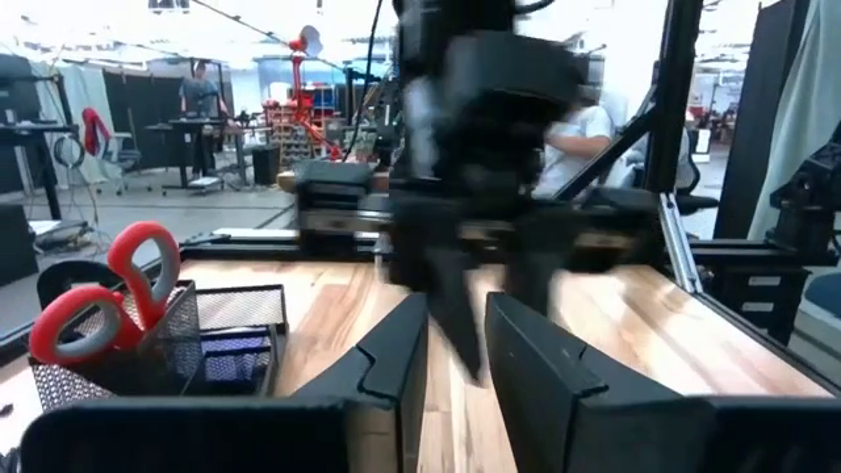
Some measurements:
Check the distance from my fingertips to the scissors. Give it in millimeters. 199
